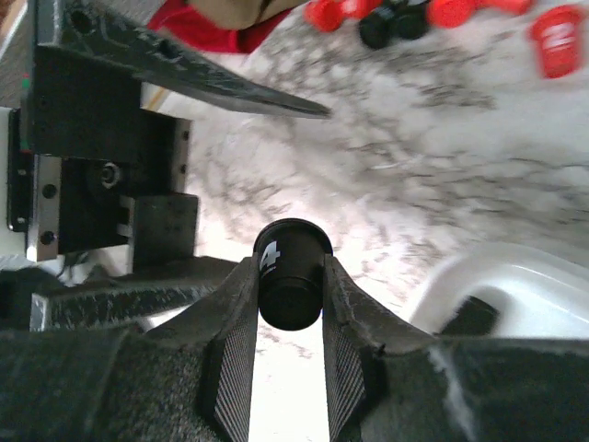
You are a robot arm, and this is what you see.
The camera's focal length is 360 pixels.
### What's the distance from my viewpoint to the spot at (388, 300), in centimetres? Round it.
Looks like 30cm.

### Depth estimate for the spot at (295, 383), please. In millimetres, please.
The spot at (295, 383) sits about 320mm away.

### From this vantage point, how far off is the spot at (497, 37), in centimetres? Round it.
About 30cm.

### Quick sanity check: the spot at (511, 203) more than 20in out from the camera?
no

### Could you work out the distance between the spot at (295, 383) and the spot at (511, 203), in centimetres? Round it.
Straight line: 23cm.

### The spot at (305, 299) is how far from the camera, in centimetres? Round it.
It's about 13cm away.

